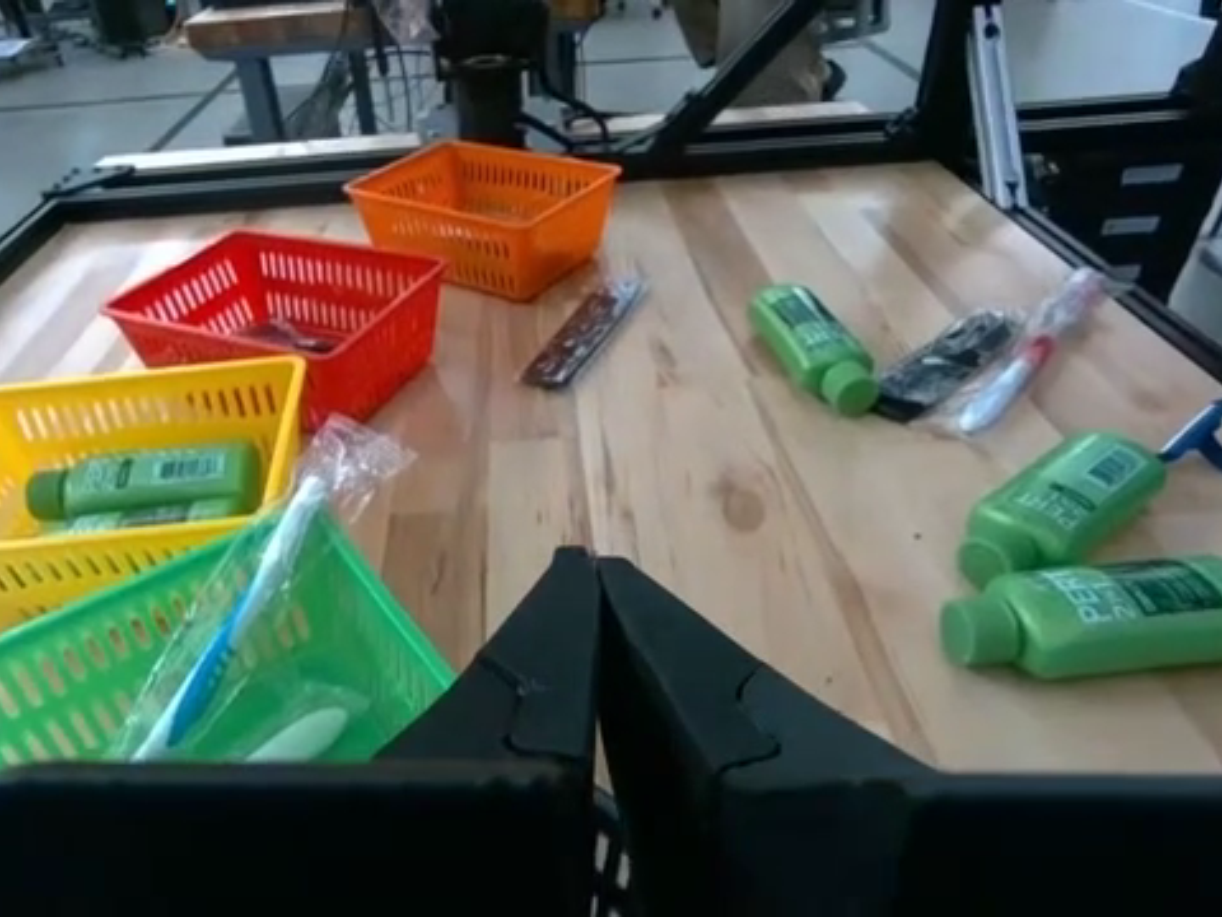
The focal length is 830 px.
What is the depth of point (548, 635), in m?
0.08
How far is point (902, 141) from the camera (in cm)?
72.9
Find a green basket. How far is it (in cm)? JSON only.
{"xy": [21, 704], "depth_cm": 27.3}
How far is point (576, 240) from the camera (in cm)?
57.9
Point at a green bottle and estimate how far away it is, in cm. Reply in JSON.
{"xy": [1067, 622], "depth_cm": 28.1}
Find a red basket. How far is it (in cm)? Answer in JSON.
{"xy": [350, 291], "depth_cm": 52.8}
